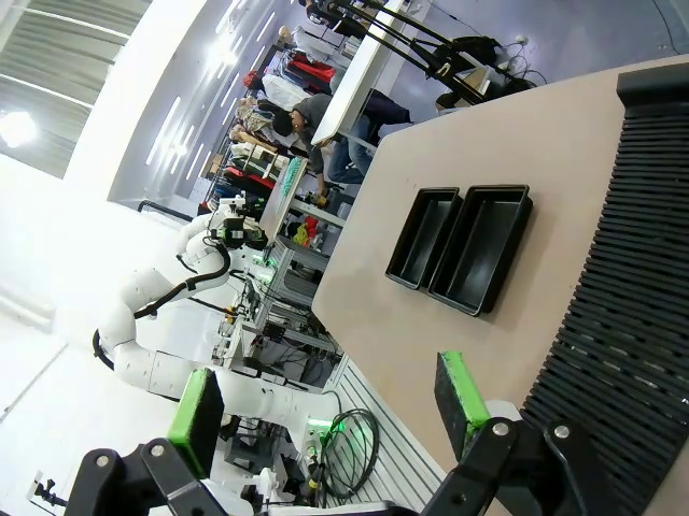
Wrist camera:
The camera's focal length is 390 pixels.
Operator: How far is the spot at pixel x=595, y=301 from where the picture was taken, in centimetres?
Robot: 32.9 centimetres
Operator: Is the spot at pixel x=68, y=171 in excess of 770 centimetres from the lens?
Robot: No
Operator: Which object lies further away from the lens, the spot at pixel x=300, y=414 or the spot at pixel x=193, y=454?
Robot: The spot at pixel x=300, y=414
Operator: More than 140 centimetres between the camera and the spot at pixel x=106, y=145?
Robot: Yes
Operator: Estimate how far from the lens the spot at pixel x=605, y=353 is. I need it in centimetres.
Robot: 29.8 centimetres
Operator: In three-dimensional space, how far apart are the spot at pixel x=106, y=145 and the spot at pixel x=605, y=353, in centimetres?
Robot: 439.0 centimetres
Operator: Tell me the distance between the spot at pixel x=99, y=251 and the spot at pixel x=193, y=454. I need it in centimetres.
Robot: 436.0 centimetres
